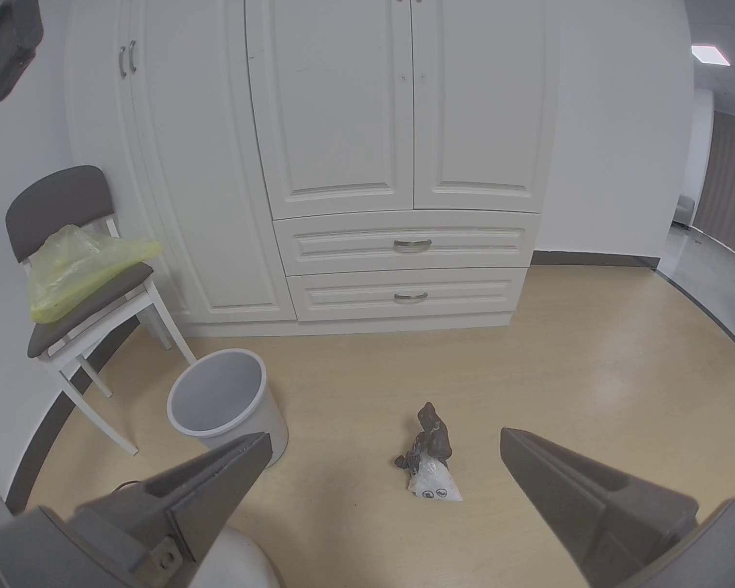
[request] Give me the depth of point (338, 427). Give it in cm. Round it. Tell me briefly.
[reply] Point (338, 427) lies at roughly 61 centimetres from the camera.
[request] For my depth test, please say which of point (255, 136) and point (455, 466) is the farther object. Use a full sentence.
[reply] Depth comparison of point (255, 136) and point (455, 466): the farther is point (255, 136).
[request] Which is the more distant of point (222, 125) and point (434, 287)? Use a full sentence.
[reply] Of point (222, 125) and point (434, 287), the camera is farther from point (434, 287).
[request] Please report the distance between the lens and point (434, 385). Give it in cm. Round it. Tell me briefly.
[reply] Judging by eye, point (434, 385) is 69 centimetres from the camera.
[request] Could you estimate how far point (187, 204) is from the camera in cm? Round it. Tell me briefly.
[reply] Judging by eye, point (187, 204) is 65 centimetres from the camera.
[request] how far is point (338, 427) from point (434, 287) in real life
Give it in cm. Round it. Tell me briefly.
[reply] distance from point (434, 287) to point (338, 427) is roughly 51 centimetres
